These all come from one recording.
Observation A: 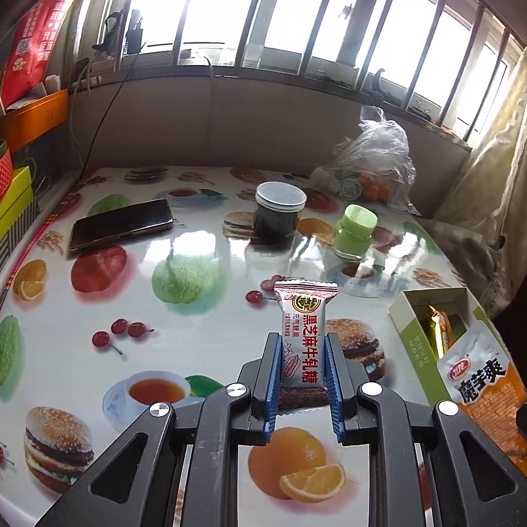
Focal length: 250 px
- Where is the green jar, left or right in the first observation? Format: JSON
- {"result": "right"}
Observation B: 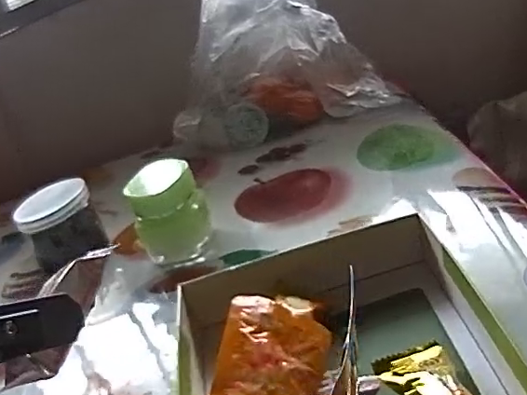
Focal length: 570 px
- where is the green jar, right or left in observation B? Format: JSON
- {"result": "left"}
